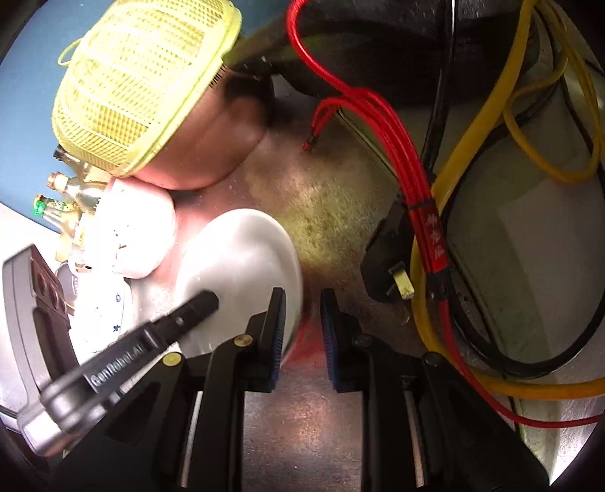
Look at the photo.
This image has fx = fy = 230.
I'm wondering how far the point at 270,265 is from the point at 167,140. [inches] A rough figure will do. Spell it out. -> Six inches
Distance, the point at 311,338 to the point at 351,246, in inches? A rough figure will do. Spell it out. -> Three inches
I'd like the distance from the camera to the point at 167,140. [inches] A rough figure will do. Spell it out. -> Seven inches
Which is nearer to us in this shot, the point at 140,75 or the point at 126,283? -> The point at 140,75
